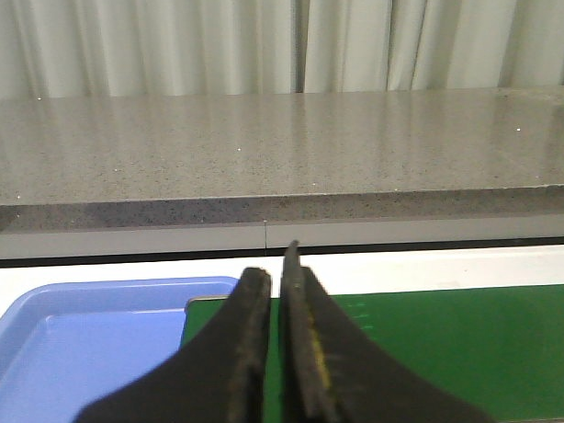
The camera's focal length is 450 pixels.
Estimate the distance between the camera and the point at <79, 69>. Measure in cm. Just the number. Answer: 112.2
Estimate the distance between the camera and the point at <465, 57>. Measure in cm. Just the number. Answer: 114.9
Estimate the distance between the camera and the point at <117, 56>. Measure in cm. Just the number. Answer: 109.0
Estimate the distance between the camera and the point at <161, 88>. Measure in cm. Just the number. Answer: 113.7
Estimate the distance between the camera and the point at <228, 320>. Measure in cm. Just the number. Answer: 8.9
